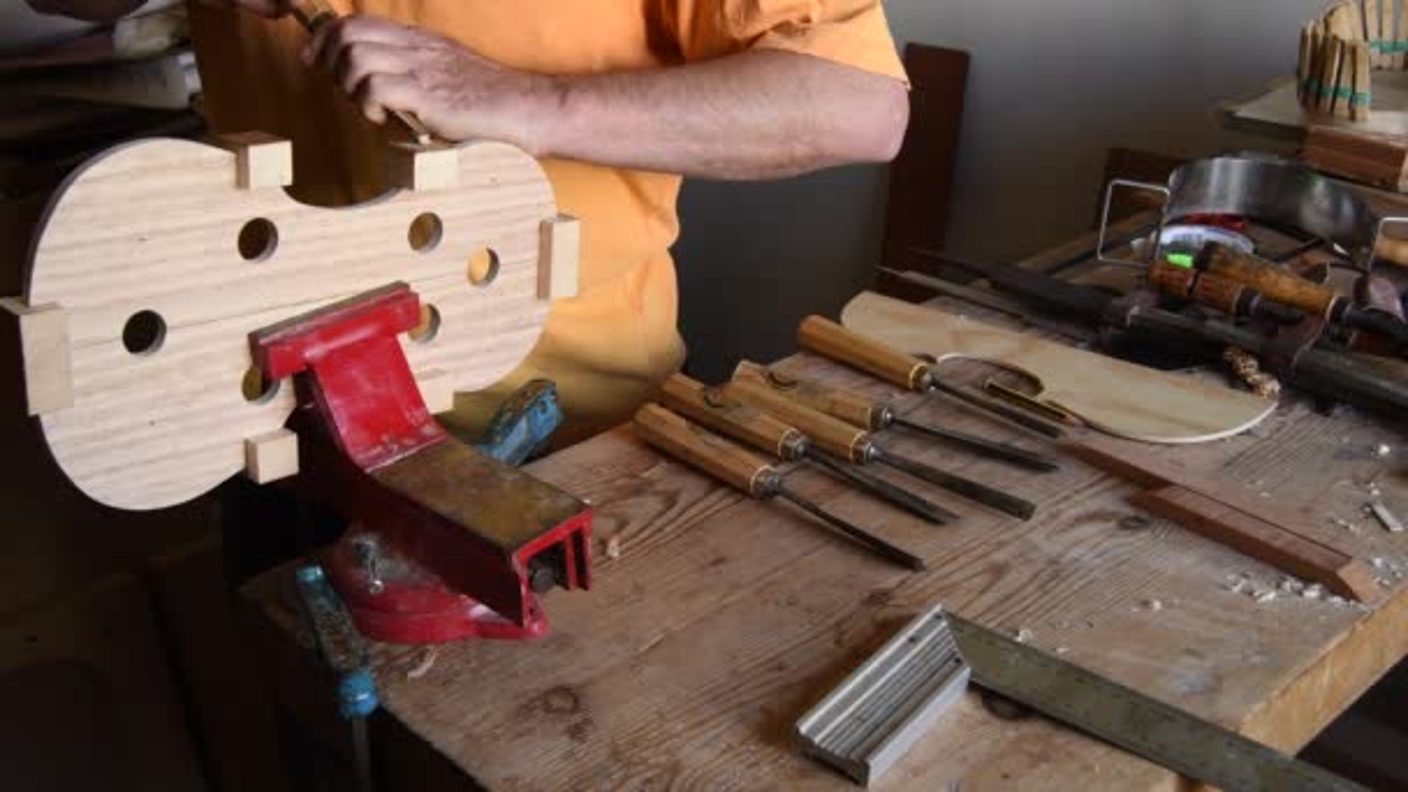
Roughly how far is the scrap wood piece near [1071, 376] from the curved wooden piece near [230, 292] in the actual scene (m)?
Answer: 0.7 metres
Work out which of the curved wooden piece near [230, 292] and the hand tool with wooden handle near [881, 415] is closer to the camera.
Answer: The curved wooden piece
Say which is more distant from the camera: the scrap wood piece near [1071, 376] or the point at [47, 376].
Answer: The scrap wood piece near [1071, 376]
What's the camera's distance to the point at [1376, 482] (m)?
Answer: 1.4 metres
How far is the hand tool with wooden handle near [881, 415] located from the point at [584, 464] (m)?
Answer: 0.2 metres
